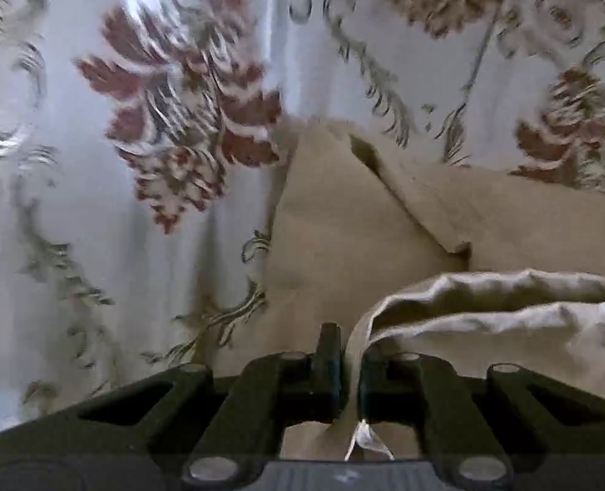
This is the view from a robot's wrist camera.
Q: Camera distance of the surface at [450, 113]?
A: 0.348 m.
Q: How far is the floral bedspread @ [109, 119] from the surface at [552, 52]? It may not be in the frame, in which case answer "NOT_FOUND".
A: 0.398 m.
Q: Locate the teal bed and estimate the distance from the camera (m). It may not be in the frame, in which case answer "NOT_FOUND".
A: NOT_FOUND
